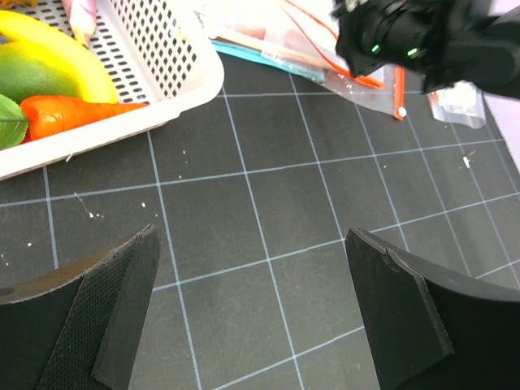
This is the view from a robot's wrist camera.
### Which side should the gripper move toward to decrease its distance from the white slotted basket seen at (158, 54)?
Left

### quick one: in the image, would the orange carrot seen at (53, 115) go down or up to get to the banana seen at (19, 26)?
Up

### Answer left or right: which side of the hand is the orange carrot seen at (53, 115) on in the photo?
Left

### Relative to the green-yellow round fruit seen at (31, 69), where is the orange carrot seen at (53, 115) along the camera's left/right, up/down and forward/back axes? In millimetres, please.
Right: 25 mm, down: 41 mm and back: 11 mm

### If we want the gripper farther from the banana seen at (19, 26), do we nudge it right or left?
Right

### On screen, must the orange carrot seen at (53, 115) move down or up to reach the white slotted basket seen at (158, 54)?
Up

